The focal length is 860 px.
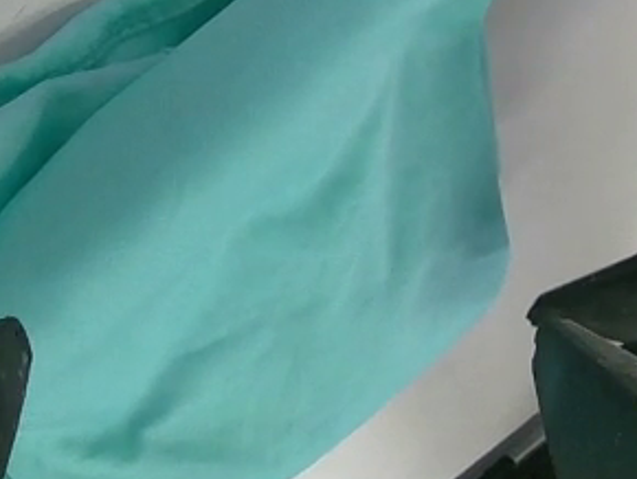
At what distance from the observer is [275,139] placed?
23.8cm

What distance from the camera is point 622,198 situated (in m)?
0.543

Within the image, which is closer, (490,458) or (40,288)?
(40,288)

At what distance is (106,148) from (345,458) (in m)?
0.271

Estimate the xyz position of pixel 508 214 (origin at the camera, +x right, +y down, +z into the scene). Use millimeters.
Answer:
(95, -13, 438)

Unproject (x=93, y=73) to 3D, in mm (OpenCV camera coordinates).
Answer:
(-56, -41, 213)

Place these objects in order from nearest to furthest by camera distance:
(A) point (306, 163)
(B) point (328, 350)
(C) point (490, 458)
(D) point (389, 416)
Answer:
(A) point (306, 163) < (B) point (328, 350) < (D) point (389, 416) < (C) point (490, 458)

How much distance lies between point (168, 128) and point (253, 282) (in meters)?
0.066

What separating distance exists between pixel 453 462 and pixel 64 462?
0.343m

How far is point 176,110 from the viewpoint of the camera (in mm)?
212

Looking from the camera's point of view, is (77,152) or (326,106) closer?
(77,152)

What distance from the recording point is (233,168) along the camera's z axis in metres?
0.231

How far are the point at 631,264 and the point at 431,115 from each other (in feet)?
0.311

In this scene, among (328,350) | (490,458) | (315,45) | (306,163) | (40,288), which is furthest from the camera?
(490,458)

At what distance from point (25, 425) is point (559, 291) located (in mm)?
193

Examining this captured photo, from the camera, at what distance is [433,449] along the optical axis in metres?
0.513

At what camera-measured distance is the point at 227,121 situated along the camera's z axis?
0.726ft

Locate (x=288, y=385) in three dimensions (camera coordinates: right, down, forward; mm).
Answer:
(-11, 51, 301)

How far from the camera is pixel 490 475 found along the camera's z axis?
1.975 ft

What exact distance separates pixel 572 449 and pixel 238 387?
0.170 metres

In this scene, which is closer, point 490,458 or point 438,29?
point 438,29

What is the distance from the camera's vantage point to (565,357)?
0.434ft

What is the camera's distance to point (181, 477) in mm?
286
